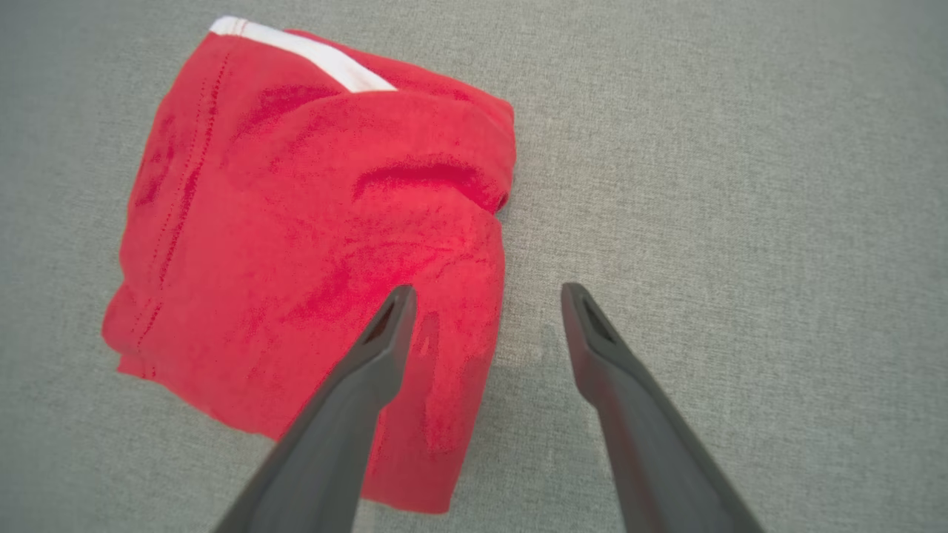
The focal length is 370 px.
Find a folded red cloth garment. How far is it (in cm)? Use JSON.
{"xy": [310, 221], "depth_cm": 14.0}
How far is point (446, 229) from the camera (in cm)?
14.0
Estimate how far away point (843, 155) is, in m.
0.19
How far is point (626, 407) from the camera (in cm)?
7.0
